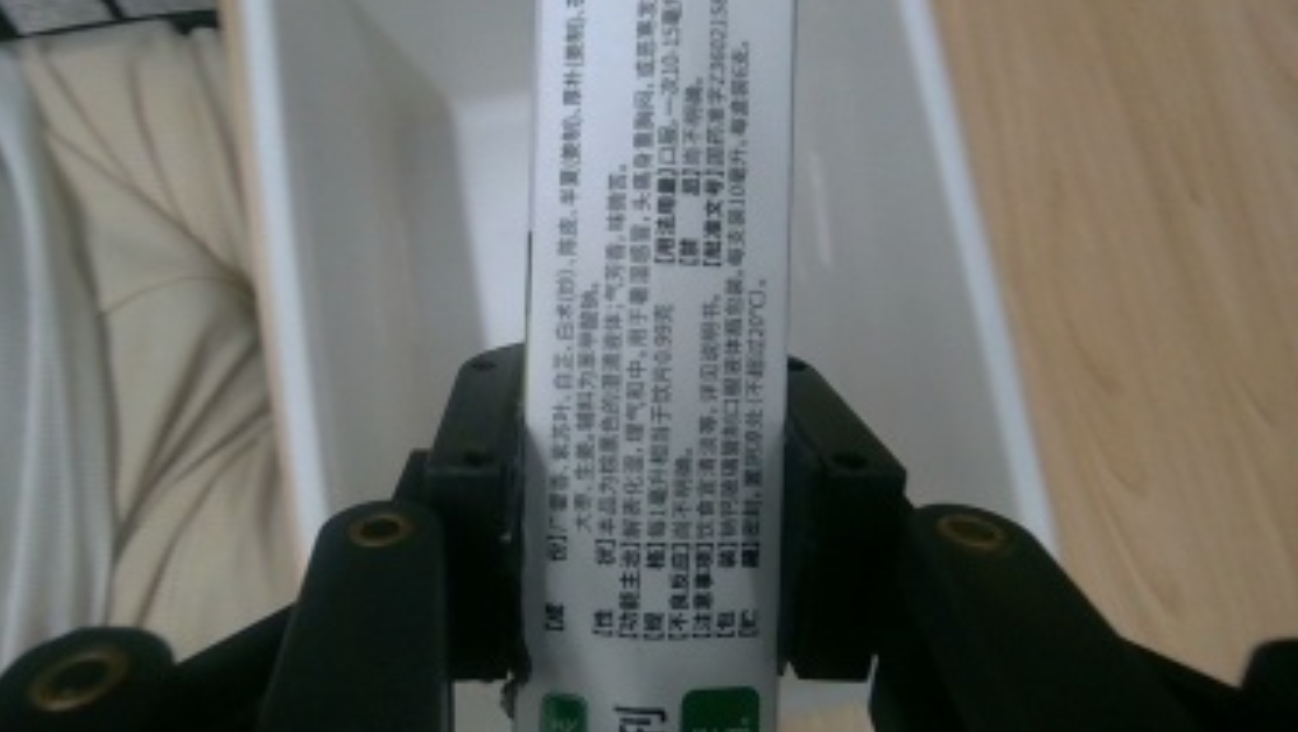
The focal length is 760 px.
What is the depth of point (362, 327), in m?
0.246
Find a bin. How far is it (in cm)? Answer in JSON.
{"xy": [393, 253], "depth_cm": 30.6}
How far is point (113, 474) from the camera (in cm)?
33.1
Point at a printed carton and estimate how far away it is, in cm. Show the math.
Position in the image: (662, 218)
Edge pixels: (528, 372), (787, 376)
Size in the image = sqrt((787 - 528)^2 + (376 - 372)^2) = 259 px
Physical size ≈ 2.9 cm
Distance = focal length * physical size / size in the image = 760 * 2.9 / 259 = 8.5 cm
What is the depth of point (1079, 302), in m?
0.324
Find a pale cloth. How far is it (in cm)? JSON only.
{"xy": [8, 355], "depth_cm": 31.0}
